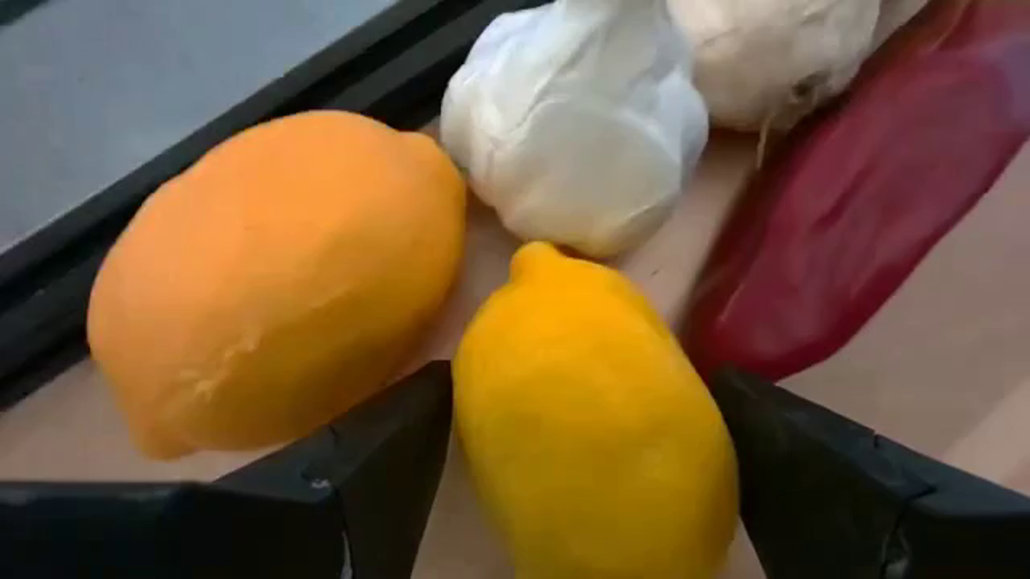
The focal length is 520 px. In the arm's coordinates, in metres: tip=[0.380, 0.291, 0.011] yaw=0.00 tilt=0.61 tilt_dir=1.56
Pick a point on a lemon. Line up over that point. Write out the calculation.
Lemon: pixel (591, 428)
Where the gripper would land: (567, 385)
Error right in the image ~ 0.000 m
Error up in the image ~ -0.009 m
Image right, in the arm's axes = (cos(yaw), sin(yaw)) = (cos(0.00), sin(0.00)) = (1.000, 0.000)
Image up, in the arm's axes = (-sin(yaw), cos(yaw)) = (0.000, 1.000)
Move = error right * image right + error up * image up = 0.000 * (1.000, 0.000) + (-0.009) * (0.000, 1.000) = (0.000, -0.009) m
Target = tip + move = (0.380, 0.291) + (0.000, -0.009) = (0.380, 0.282) m
Distance to move = sqrt(0.000**2 + (-0.009)**2) = 0.009 m
Lined up to begin with (within 0.02 m)? 0.009 < 0.02, so yes
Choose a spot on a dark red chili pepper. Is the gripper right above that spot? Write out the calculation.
Dark red chili pepper: pixel (874, 177)
Where the gripper would land: (567, 385)
Error right in the image ~ 0.065 m
Error up in the image ~ 0.042 m
Image right, in the arm's axes = (cos(yaw), sin(yaw)) = (cos(0.00), sin(0.00)) = (1.000, 0.000)
Image up, in the arm's axes = (-sin(yaw), cos(yaw)) = (0.000, 1.000)
Move = error right * image right + error up * image up = 0.065 * (1.000, 0.000) + 0.042 * (0.000, 1.000) = (0.065, 0.042) m
Target = tip + move = (0.380, 0.291) + (0.065, 0.042) = (0.445, 0.333) m
Distance to move = sqrt(0.065**2 + 0.042**2) = 0.077 m
Lined up (within 0.02 m)? 0.077 >= 0.02, so no
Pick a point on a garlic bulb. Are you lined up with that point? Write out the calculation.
Garlic bulb: pixel (573, 118)
Where the gripper would land: (567, 385)
Error right in the image ~ 0.000 m
Error up in the image ~ 0.045 m
Image right, in the arm's axes = (cos(yaw), sin(yaw)) = (cos(0.00), sin(0.00)) = (1.000, 0.000)
Image up, in the arm's axes = (-sin(yaw), cos(yaw)) = (0.000, 1.000)
Move = error right * image right + error up * image up = 0.000 * (1.000, 0.000) + 0.045 * (0.000, 1.000) = (0.000, 0.045) m
Target = tip + move = (0.380, 0.291) + (0.000, 0.045) = (0.380, 0.336) m
Distance to move = sqrt(0.000**2 + 0.045**2) = 0.045 m
Lined up (within 0.02 m)? 0.045 >= 0.02, so no
